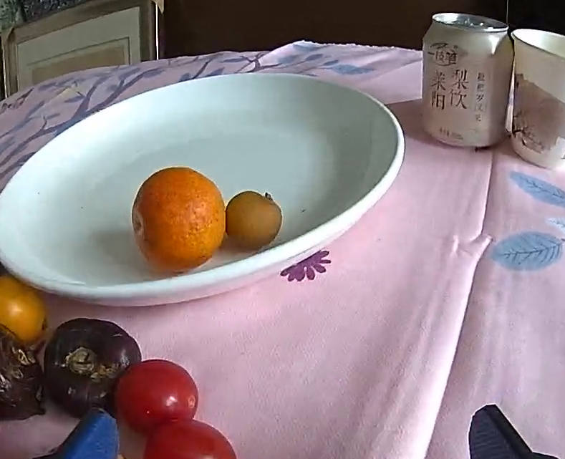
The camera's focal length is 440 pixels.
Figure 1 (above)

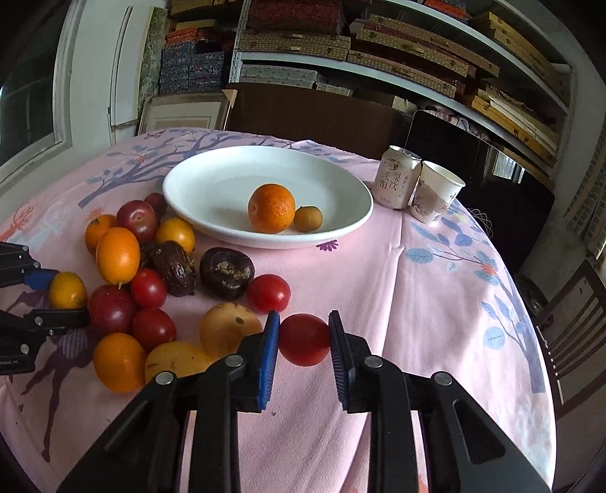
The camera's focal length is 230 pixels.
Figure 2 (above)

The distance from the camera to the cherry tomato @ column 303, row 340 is 112 mm.
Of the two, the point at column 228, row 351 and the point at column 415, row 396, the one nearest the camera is the point at column 415, row 396.
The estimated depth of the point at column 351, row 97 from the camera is 870 mm.
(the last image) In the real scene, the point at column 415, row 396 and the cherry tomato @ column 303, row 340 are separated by 63 mm, point to point.
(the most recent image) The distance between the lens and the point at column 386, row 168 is 314 mm.
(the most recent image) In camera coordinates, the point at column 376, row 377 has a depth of 68 mm.
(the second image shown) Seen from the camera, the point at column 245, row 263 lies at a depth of 176 mm.
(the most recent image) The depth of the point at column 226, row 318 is 126 mm.
